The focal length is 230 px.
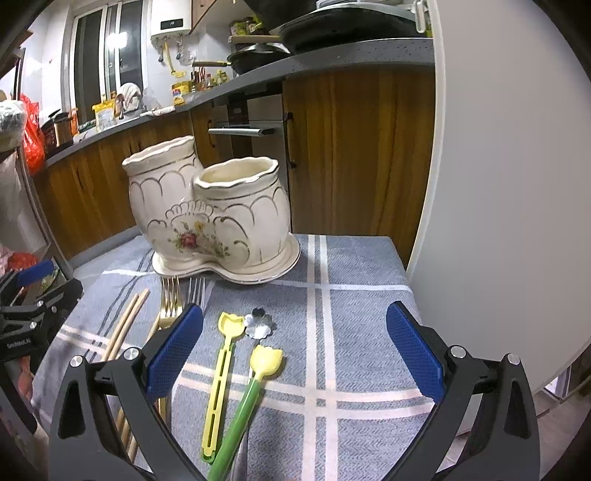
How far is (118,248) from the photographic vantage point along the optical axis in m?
1.250

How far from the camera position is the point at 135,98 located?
1174 millimetres

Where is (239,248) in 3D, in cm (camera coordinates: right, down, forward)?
(-4.7, 0.5, 19.8)

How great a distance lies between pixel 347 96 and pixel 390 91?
95 millimetres

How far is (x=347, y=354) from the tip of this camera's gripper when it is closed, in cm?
7.9

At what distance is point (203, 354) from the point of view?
0.173 meters

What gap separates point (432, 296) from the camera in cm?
24.5

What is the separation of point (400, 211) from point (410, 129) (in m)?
0.150

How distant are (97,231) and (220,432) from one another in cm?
163.8

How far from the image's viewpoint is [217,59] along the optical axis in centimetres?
132.3

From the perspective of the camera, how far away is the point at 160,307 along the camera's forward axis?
21.5cm

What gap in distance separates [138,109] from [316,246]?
1900 millimetres

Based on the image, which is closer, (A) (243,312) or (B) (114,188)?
(A) (243,312)

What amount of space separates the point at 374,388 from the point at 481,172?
8.17 inches

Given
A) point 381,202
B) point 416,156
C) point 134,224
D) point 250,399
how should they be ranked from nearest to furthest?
point 250,399
point 416,156
point 381,202
point 134,224

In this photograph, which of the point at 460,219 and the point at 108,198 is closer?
the point at 460,219

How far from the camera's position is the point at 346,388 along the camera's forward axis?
14.3cm

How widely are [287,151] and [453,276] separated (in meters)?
0.510

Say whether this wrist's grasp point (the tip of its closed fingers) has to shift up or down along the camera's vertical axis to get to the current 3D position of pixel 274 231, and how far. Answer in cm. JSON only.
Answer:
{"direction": "up", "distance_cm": 4.7}

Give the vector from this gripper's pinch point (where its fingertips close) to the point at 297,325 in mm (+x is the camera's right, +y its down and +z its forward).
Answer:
(3, 39, 68)

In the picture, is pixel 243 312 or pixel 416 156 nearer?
pixel 243 312

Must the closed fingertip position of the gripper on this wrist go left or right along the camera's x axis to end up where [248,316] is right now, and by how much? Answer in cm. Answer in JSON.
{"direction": "left", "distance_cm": 4.2}

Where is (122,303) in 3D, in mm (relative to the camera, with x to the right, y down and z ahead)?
(-213, 76, 219)

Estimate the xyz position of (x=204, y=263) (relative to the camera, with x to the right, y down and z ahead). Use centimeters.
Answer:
(-10.0, 2.3, 24.3)

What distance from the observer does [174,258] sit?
226 millimetres

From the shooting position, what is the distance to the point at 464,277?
0.630ft

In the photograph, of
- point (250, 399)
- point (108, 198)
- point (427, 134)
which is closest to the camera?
point (250, 399)
